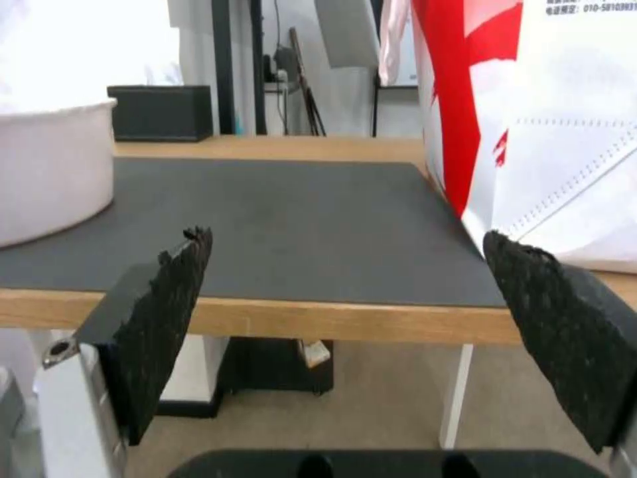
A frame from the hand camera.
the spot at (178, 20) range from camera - 0.851 metres
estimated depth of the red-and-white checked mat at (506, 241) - not in frame
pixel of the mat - (298, 219)
